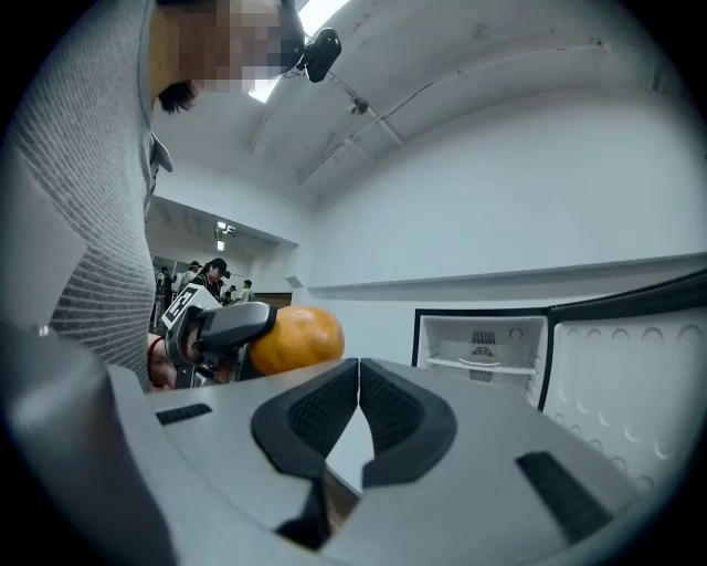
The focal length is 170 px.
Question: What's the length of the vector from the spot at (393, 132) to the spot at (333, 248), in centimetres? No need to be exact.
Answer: 151 cm

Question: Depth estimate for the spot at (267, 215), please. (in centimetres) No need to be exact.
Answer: 212 cm

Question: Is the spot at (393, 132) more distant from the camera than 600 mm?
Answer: yes

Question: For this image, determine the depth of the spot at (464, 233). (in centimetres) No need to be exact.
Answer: 101 cm

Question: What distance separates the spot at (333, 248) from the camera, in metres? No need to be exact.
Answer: 2.08 m

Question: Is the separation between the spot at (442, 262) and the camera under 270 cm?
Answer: yes

